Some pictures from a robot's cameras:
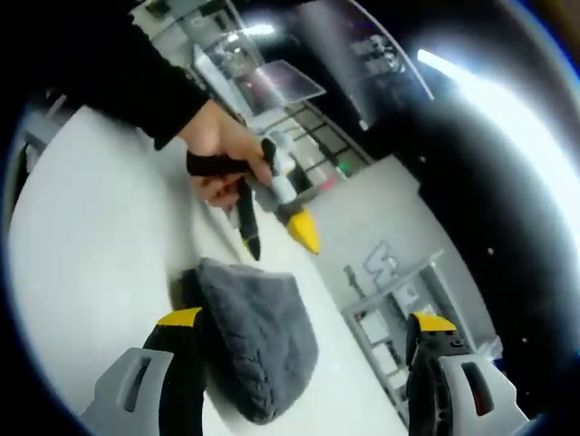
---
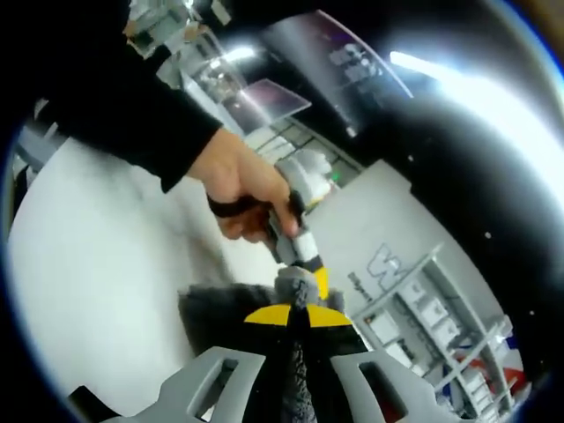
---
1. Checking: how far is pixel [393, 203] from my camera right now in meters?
2.65 meters.
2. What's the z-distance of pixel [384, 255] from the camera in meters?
2.47 meters.
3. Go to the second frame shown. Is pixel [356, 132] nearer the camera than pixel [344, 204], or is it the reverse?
Pixel [356, 132].
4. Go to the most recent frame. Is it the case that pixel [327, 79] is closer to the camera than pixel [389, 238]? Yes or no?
Yes.
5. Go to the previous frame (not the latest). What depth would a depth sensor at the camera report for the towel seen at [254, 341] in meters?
0.14 meters.
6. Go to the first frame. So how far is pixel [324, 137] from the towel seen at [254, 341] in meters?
4.45 meters.
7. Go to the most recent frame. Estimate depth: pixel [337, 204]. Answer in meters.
2.88 meters.
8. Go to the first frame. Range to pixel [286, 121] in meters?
4.48 meters.
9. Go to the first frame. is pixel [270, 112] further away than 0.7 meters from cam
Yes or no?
No.
